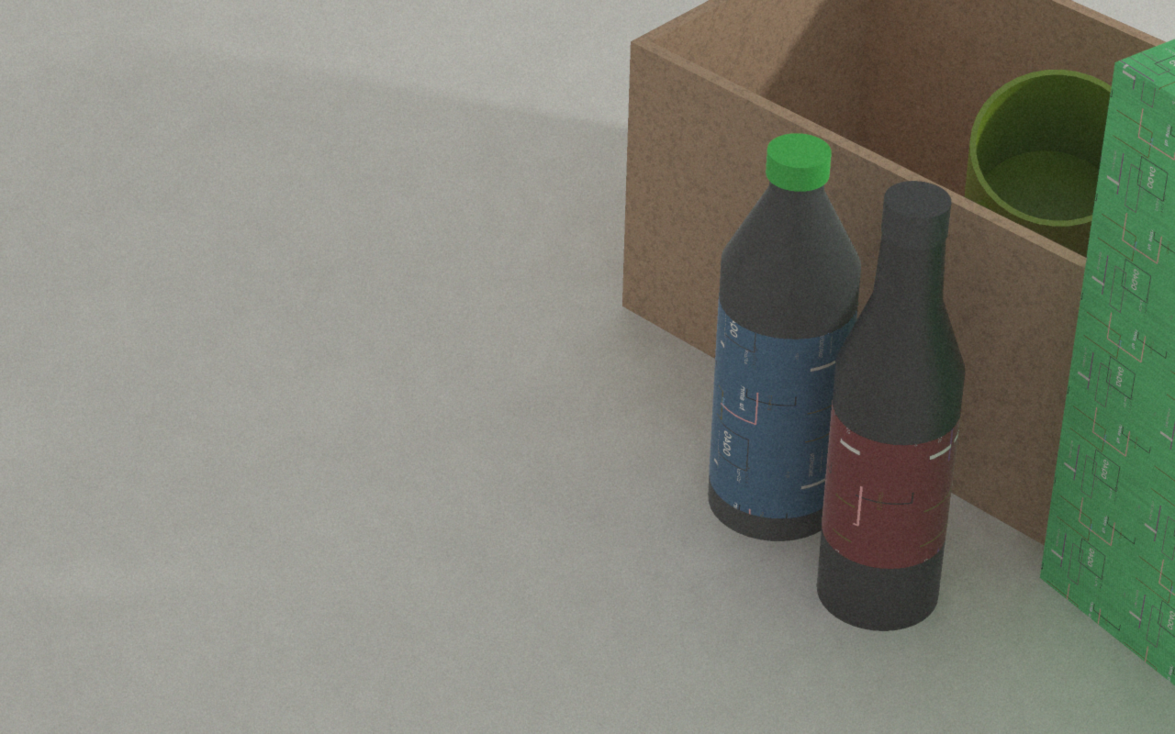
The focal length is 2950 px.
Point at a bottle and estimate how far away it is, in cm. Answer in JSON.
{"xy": [894, 428], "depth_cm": 135.6}
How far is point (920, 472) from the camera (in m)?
1.373
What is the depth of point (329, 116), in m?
1.794
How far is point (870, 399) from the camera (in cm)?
135.1
